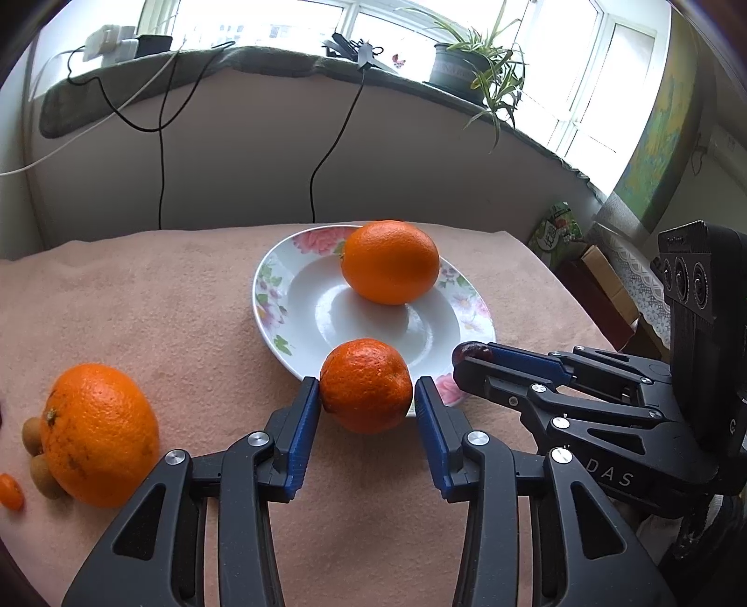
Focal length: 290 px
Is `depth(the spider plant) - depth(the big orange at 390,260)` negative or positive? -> positive
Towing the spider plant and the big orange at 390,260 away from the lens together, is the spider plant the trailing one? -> no
